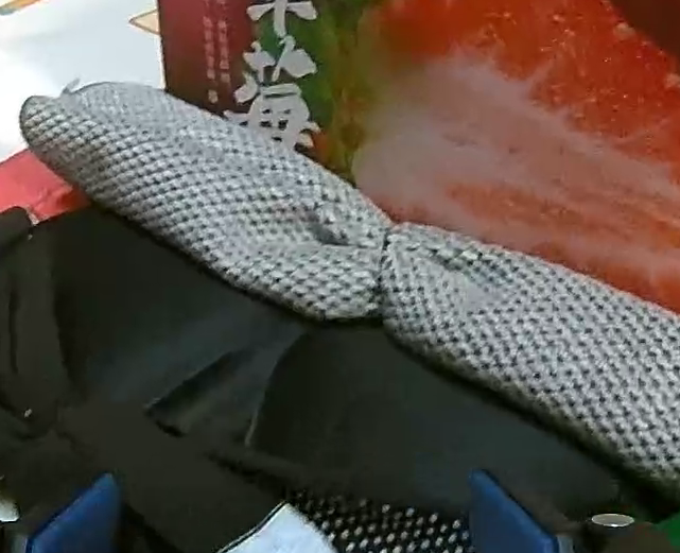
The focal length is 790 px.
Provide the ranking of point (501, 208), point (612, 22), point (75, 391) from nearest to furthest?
point (612, 22), point (75, 391), point (501, 208)

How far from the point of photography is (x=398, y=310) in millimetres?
223

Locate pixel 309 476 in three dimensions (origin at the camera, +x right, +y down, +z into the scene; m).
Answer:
(-0.007, 0.048, 0.188)

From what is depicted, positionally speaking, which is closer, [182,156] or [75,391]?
[75,391]

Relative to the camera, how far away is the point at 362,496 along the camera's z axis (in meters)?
0.18

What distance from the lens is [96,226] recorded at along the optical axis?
0.27m

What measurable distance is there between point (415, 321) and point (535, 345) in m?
0.04

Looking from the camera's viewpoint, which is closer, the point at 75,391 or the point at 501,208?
the point at 75,391

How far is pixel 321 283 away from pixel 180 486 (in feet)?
0.27

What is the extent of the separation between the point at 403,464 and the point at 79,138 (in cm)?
15.6

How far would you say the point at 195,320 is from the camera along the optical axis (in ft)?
0.77

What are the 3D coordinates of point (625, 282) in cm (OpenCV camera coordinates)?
(8.2, 0.2, 21.6)

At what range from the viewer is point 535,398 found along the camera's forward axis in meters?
0.20

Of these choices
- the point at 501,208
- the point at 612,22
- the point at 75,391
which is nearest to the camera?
the point at 612,22

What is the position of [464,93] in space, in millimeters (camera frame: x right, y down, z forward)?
(35, -51, 217)

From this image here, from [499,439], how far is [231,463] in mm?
68

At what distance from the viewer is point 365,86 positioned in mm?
236

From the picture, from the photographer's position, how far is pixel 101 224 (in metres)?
0.27

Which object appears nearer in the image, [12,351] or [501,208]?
[12,351]

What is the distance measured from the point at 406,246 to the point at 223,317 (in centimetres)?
5.9

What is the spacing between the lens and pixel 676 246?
19.9 cm

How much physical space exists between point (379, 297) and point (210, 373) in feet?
0.18

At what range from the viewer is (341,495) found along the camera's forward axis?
7.14 inches
